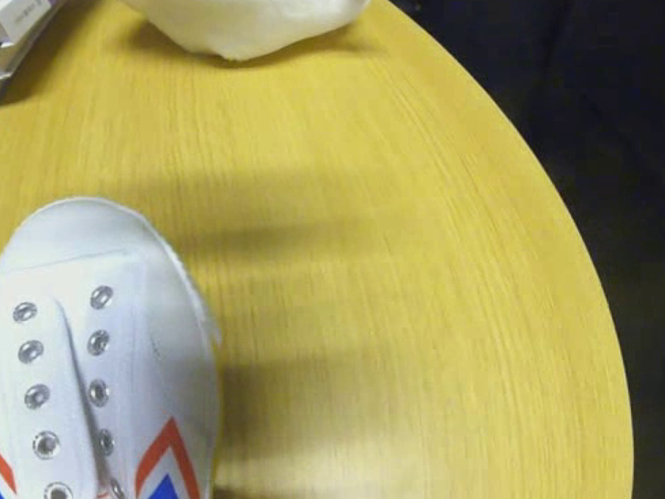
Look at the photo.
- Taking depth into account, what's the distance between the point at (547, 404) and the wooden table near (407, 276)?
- Roughly 10.1 centimeters.
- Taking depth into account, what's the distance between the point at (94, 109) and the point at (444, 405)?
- Roughly 28.3 centimeters.
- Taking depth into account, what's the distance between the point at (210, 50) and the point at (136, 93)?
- Roughly 6.3 centimeters.
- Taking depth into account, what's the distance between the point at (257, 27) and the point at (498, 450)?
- Roughly 30.0 centimeters.
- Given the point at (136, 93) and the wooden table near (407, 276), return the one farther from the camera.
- I think the point at (136, 93).
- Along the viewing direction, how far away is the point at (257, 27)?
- The point at (257, 27) sits about 26.1 centimeters away.
